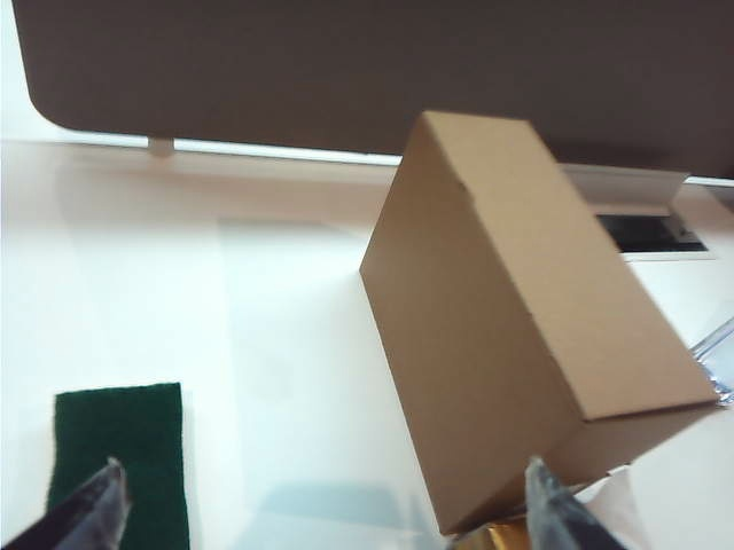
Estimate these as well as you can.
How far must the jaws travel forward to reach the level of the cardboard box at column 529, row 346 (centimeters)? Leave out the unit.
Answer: 14.3
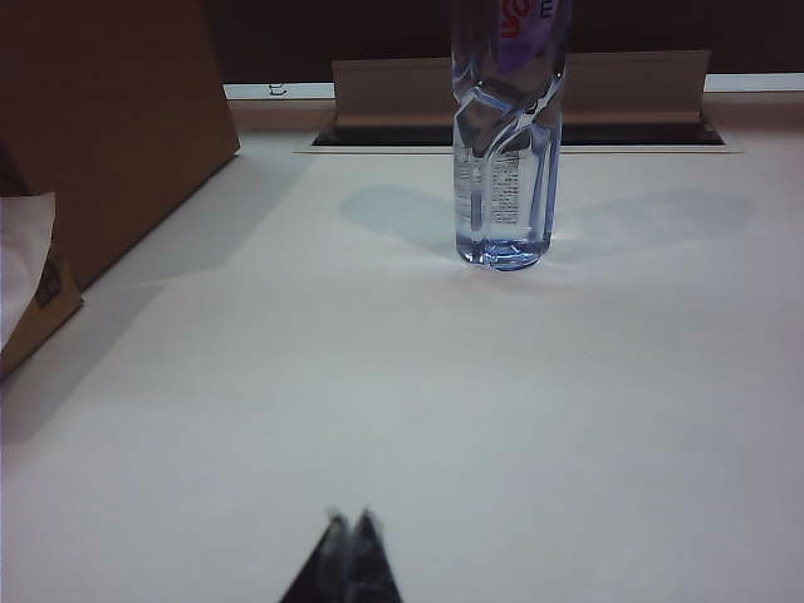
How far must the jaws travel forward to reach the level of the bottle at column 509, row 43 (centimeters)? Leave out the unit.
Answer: 24.6
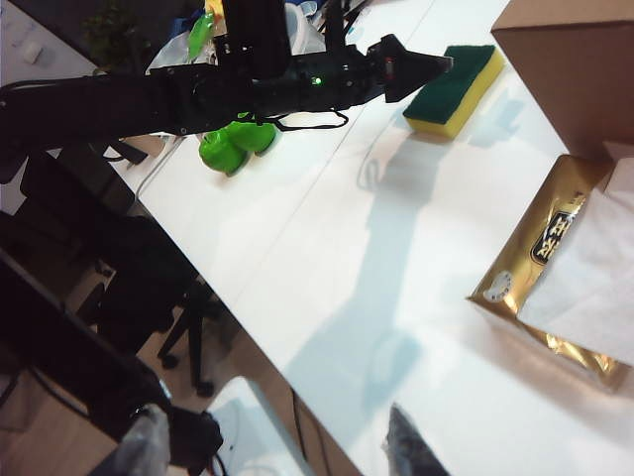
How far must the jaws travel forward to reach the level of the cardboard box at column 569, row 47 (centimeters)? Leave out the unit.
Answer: 20.7
